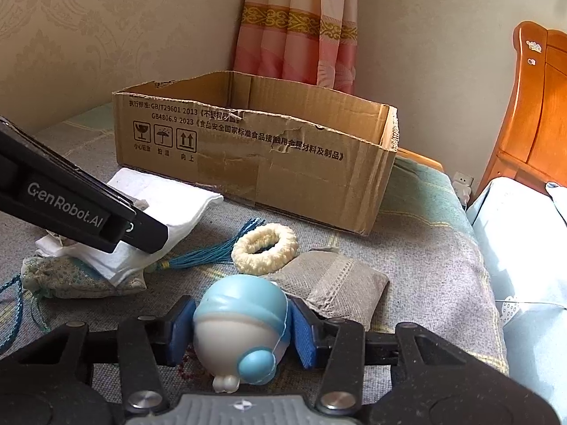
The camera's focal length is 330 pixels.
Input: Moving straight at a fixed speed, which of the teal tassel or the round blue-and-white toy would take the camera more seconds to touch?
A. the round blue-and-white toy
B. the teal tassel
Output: B
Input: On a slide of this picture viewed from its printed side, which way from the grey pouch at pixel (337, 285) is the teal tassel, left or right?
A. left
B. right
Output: A
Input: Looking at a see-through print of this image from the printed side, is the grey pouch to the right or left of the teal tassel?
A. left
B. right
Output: B
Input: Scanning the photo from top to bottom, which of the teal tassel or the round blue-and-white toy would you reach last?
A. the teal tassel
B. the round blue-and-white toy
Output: B
